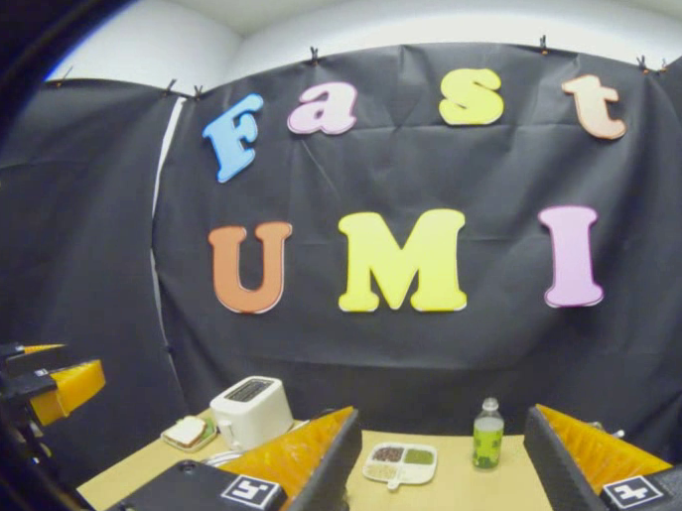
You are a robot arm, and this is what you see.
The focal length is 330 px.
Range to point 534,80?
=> about 30.3 in
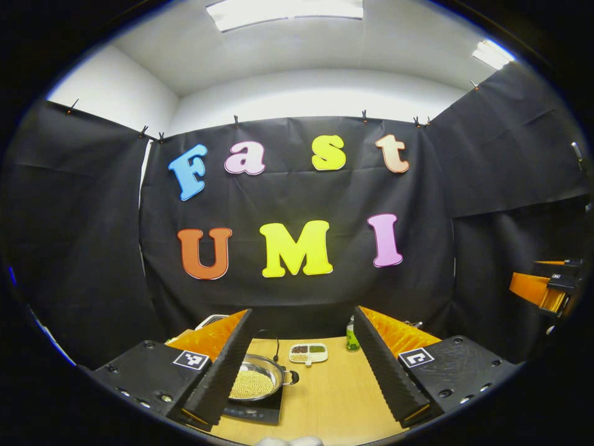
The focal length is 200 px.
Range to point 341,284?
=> about 34.1 in
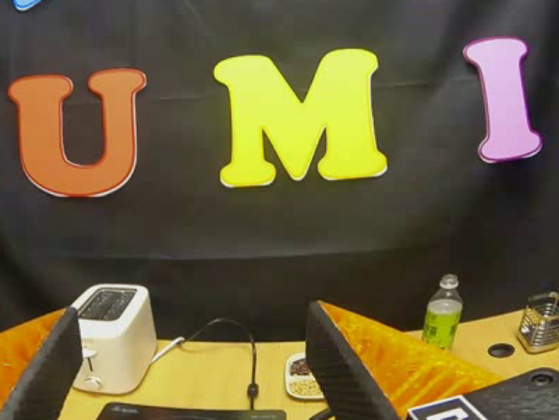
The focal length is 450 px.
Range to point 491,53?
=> about 32.0 in
